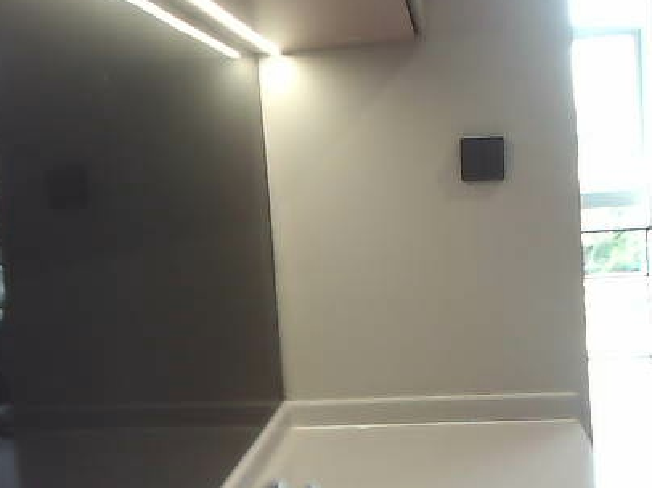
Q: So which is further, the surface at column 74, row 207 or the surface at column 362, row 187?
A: the surface at column 362, row 187
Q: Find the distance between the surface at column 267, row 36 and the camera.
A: 51.9 inches
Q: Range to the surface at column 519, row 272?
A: 56.2 inches
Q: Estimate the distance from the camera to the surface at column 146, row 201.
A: 37.8 inches
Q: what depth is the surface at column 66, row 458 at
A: 29.8 inches
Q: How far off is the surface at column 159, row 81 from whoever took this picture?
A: 40.2 inches
